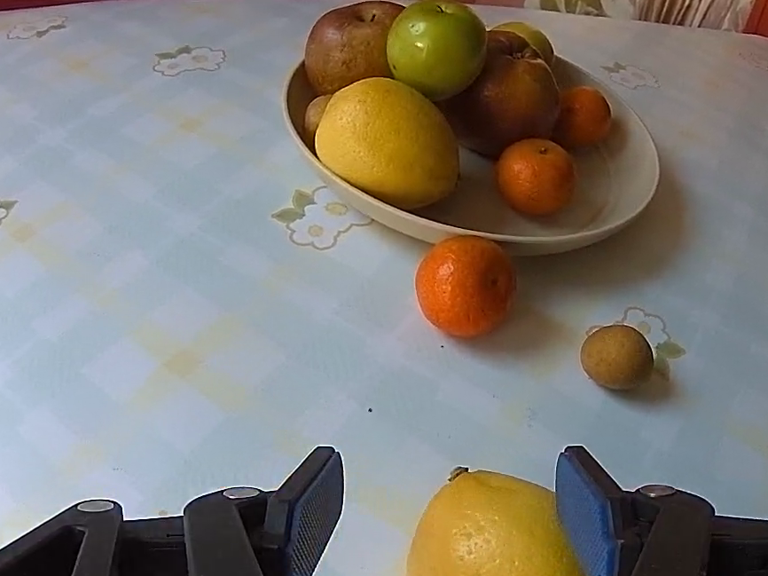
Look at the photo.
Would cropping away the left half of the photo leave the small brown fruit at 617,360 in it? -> yes
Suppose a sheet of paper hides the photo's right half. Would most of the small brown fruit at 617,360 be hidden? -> yes
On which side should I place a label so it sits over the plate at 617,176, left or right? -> right
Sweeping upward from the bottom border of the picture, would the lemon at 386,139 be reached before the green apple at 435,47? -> yes
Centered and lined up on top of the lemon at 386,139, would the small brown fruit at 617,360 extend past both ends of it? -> no
